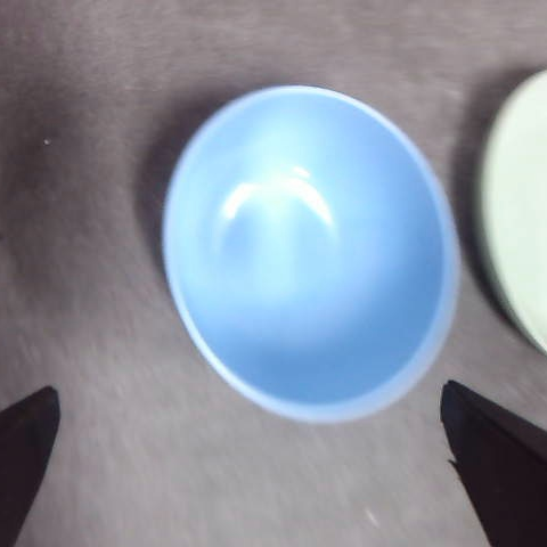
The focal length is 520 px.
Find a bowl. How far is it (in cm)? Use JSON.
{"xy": [310, 259], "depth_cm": 26.4}
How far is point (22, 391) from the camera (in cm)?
21.7
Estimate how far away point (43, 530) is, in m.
0.216
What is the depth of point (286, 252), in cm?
26.1
